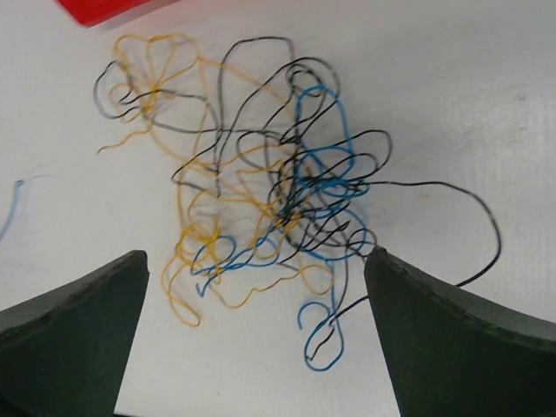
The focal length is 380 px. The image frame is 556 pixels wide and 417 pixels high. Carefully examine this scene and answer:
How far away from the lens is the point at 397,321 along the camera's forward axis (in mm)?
118

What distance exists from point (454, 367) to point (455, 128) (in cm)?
18.8

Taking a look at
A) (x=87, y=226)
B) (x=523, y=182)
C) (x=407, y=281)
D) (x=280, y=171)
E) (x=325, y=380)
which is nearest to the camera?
(x=407, y=281)

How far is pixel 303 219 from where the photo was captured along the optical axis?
281 millimetres

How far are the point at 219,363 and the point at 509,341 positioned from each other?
1.030 ft

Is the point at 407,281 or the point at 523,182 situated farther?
the point at 523,182

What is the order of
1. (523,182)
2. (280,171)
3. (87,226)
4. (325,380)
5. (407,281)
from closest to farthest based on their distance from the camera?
(407,281), (523,182), (280,171), (325,380), (87,226)

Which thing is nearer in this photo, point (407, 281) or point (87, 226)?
point (407, 281)

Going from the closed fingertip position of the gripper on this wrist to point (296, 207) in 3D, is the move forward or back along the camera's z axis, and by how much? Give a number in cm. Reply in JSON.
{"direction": "forward", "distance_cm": 13.2}

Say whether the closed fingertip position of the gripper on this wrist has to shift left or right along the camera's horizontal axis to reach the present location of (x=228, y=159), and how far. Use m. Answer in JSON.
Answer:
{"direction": "left", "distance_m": 0.028}

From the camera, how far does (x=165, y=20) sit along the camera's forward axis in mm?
282

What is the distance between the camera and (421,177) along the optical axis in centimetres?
24.9

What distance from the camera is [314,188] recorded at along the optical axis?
0.273 m

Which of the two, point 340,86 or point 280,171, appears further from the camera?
point 280,171

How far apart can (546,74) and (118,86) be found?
303 millimetres

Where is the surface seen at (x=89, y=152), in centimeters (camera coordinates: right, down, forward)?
(-17.6, -5.2, 33.4)

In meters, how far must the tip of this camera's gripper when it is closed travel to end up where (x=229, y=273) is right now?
0.171

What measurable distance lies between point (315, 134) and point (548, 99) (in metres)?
0.136

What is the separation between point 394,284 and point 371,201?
0.148 metres

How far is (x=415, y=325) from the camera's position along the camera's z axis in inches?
4.09

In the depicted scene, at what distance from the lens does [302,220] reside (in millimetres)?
282

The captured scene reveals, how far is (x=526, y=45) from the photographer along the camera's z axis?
216mm

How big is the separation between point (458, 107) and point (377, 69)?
2.16 inches

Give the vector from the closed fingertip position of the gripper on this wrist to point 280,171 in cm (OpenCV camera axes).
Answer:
(1.2, -4.5, 13.0)

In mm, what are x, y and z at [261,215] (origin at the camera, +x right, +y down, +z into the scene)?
(-15, 4, 292)

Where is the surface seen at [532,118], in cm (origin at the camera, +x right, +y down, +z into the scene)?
(14.7, -5.2, 22.3)

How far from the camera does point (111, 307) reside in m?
0.109
